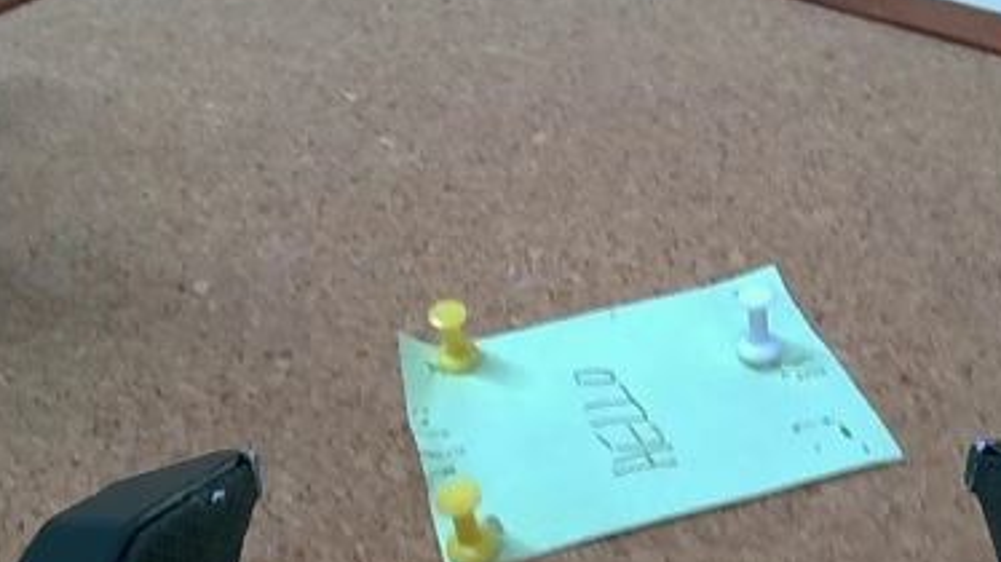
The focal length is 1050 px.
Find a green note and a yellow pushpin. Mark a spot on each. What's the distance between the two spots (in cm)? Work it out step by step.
Green note: at (606, 424), depth ≈ 18.1 cm
Yellow pushpin: at (475, 544), depth ≈ 16.1 cm
Gap across the image ≈ 2.8 cm
Depth gap = 18.1 - 16.1 = 2.0 cm
Total distance = √(gap across the image² + depth gap²) = √(2.8² + 2.0²) = 3.4 cm
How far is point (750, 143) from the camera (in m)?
0.24
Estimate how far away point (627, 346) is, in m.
0.20
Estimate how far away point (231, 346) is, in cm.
20.2
